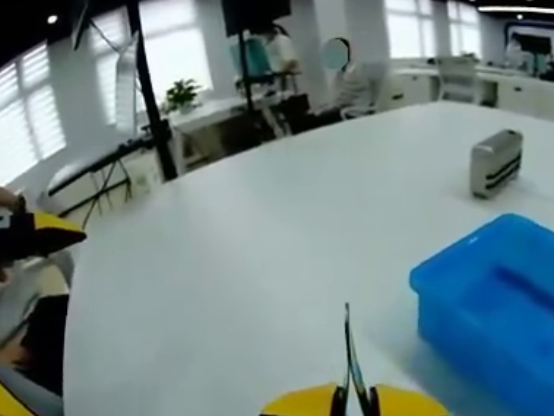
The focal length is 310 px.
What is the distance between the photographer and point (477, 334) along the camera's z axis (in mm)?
121

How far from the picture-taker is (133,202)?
0.598 metres

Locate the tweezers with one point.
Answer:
(353, 359)

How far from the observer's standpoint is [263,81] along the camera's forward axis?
1.689 metres

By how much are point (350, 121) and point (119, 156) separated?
0.586 meters

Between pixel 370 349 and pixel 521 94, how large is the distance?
2665 mm

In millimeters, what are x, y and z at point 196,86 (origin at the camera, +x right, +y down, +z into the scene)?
(-849, -1194, 2844)

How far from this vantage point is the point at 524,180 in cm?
33.3

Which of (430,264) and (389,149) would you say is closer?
(430,264)

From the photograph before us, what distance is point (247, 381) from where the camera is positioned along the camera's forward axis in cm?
18.3

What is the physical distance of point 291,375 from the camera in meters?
0.179

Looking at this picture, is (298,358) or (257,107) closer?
(298,358)

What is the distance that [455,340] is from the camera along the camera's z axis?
14.0cm

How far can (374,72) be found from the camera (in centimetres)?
208.8

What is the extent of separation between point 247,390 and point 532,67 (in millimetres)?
5798

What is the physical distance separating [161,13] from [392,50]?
372.3 centimetres

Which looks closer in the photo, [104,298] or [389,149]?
[104,298]

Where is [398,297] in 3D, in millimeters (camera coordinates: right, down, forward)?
(92, 69, 218)
